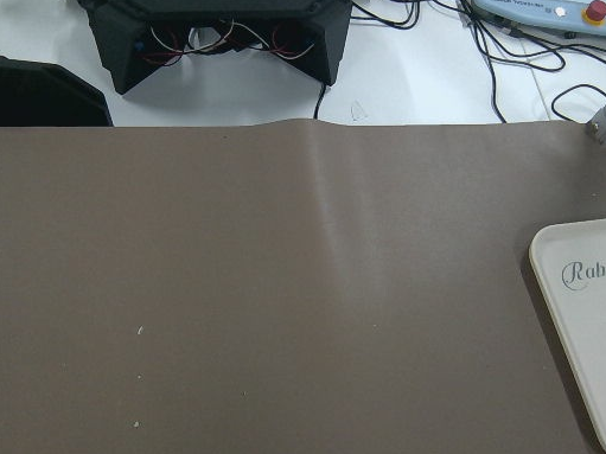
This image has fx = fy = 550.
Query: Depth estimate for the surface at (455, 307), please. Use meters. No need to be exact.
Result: Somewhere near 0.48 meters.
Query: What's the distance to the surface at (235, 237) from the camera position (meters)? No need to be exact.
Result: It's about 0.49 meters away.
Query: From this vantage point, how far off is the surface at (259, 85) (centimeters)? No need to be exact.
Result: It's about 71 centimeters away.
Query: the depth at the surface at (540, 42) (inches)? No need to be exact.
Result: Looks like 32 inches.
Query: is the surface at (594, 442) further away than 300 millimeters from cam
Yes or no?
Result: yes
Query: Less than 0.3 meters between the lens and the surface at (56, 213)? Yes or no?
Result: no
